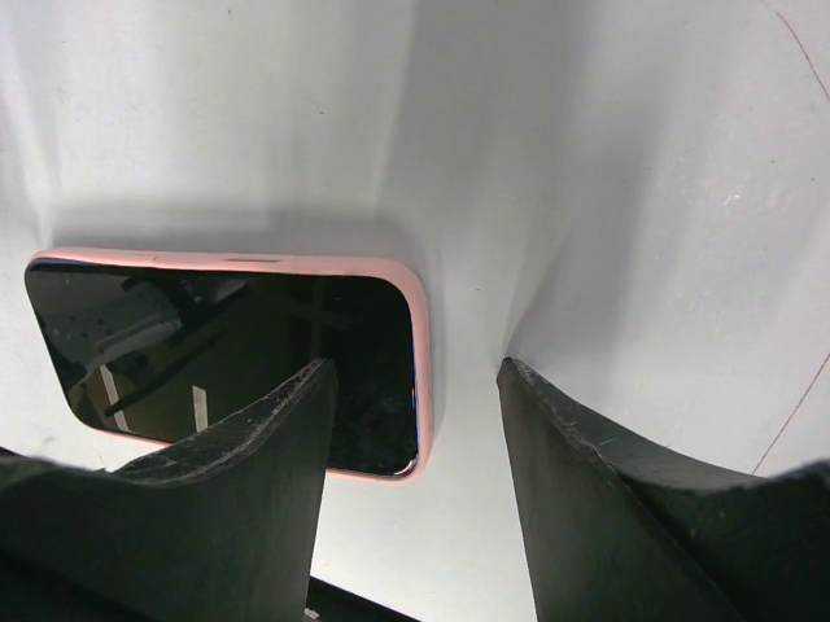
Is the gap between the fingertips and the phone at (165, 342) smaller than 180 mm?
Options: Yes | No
Yes
